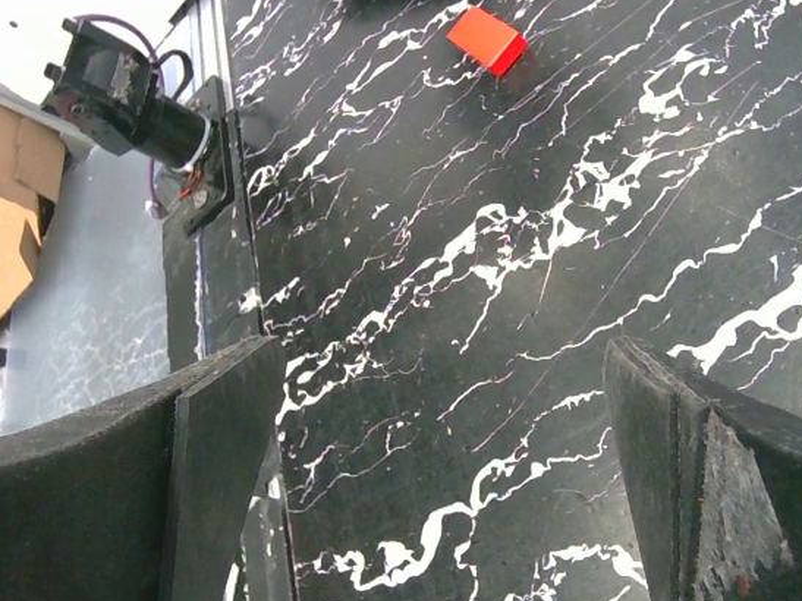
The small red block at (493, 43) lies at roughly 0.374m from the camera.
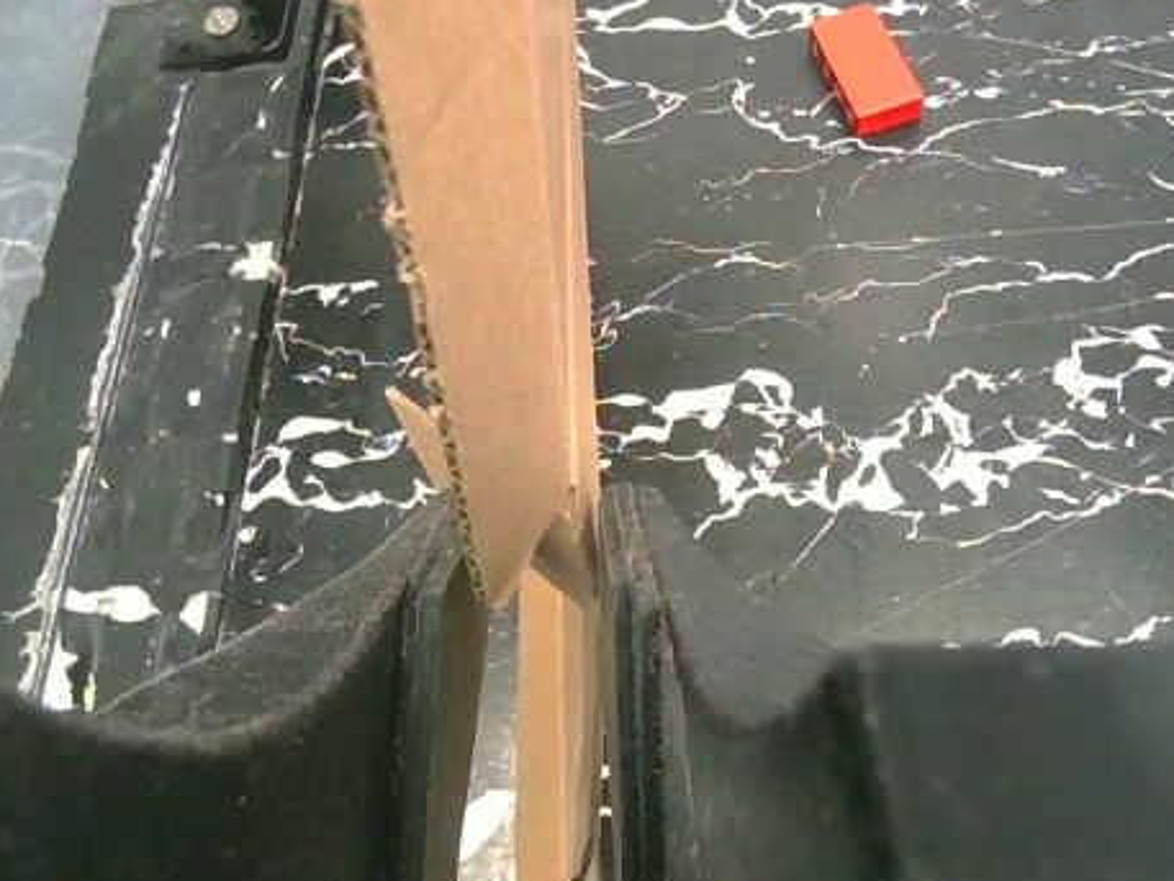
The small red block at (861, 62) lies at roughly 0.419m from the camera.
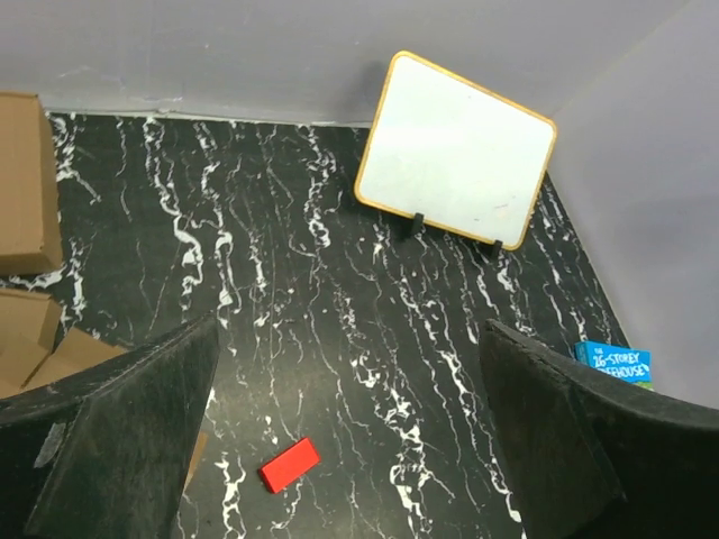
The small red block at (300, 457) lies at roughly 0.457m from the camera.
